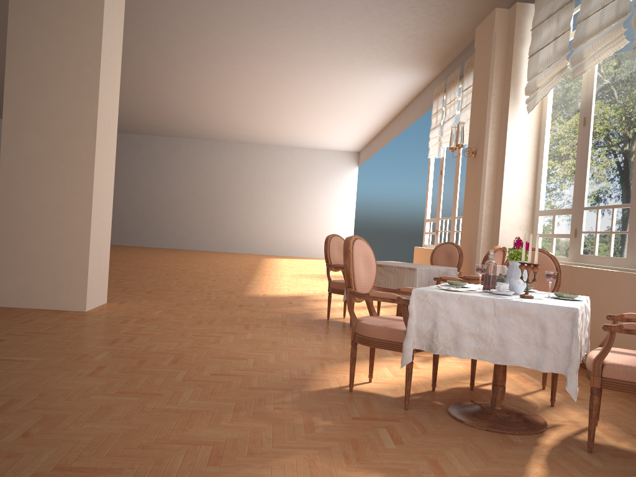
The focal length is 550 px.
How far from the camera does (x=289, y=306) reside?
6.80 m

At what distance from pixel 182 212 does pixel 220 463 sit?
18.4 metres

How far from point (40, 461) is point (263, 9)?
6.99 metres

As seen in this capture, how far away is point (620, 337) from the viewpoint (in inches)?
155

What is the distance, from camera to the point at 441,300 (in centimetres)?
274

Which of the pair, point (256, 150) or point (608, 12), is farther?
point (256, 150)

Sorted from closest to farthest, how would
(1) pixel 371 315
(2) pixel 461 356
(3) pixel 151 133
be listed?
(2) pixel 461 356, (1) pixel 371 315, (3) pixel 151 133

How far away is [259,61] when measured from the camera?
10.1 meters

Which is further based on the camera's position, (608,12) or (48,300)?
(48,300)

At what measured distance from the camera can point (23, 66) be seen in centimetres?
532

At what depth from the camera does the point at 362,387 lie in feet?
11.1

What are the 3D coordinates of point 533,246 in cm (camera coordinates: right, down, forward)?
(223, 1, 572)

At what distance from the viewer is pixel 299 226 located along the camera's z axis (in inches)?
794

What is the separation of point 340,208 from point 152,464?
1834cm

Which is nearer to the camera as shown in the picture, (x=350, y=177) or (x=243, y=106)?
(x=243, y=106)

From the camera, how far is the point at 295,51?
941cm

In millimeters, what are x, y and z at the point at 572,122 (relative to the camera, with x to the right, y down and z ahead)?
(2364, -1136, 5108)

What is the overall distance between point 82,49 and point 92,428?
4.20 m

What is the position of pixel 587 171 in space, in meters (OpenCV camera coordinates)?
(2.35, -0.65, 4.80)

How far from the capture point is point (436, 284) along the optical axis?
4.97m

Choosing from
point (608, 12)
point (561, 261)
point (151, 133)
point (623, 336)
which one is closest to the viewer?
point (623, 336)

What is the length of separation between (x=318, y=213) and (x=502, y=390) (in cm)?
1741

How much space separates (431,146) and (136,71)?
6260mm
